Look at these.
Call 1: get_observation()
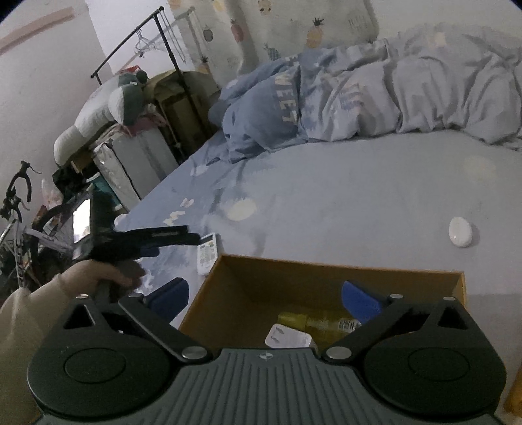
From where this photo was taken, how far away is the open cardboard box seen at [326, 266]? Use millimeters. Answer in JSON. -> {"answer_mm": 251}
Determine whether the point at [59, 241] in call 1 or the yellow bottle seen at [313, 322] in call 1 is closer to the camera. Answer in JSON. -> {"answer": "yellow bottle seen at [313, 322] in call 1"}
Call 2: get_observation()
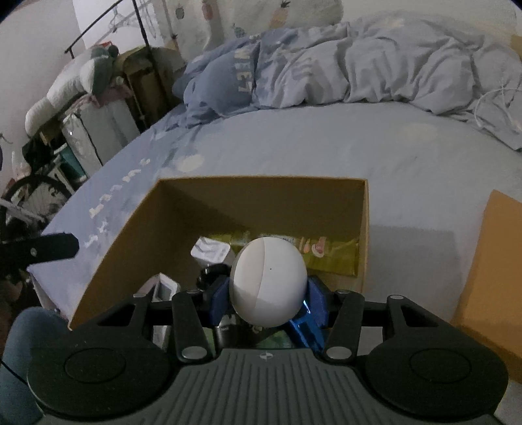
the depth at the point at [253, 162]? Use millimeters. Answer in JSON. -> {"answer_mm": 548}
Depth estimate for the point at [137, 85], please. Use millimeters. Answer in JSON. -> {"answer_mm": 1194}
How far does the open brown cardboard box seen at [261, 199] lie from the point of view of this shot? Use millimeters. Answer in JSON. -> {"answer_mm": 313}
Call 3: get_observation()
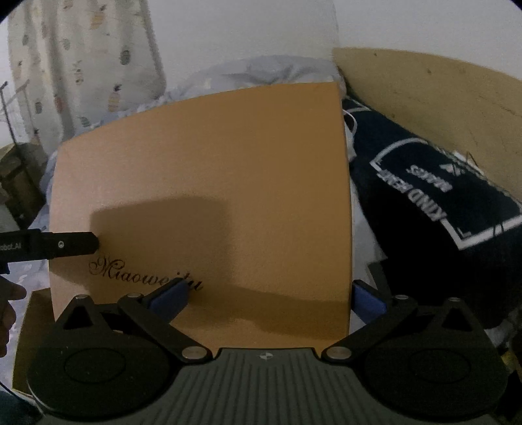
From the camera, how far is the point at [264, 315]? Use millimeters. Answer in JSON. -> {"answer_mm": 119}
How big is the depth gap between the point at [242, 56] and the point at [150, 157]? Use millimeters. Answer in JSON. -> {"answer_mm": 986}
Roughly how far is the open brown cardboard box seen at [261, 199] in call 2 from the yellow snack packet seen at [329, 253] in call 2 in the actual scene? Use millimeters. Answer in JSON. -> {"answer_mm": 111}
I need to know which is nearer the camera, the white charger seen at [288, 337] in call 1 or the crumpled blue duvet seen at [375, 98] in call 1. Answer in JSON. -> {"answer": "white charger"}
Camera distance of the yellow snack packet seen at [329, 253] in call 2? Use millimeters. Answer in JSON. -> {"answer_mm": 295}
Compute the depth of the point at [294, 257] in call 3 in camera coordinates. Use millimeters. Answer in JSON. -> {"answer_mm": 118}
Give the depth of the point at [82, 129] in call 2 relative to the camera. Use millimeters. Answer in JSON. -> {"answer_mm": 952}
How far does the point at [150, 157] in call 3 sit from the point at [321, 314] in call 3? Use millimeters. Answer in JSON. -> {"answer_mm": 133}
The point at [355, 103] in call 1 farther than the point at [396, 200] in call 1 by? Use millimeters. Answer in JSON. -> {"answer_mm": 193}
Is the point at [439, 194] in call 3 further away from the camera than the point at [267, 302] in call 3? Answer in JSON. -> {"answer": true}
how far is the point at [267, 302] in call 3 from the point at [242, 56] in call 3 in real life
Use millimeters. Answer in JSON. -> {"answer_mm": 1402}
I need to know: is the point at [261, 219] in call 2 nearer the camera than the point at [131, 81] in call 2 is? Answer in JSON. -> {"answer": true}
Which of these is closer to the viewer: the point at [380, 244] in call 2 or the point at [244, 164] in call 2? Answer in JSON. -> {"answer": "point at [380, 244] in call 2"}
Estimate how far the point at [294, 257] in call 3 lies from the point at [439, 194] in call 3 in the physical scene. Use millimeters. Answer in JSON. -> {"answer_mm": 417}
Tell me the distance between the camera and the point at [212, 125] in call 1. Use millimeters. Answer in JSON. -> {"answer_mm": 1484}
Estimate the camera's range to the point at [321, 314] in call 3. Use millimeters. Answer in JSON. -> {"answer_mm": 115}
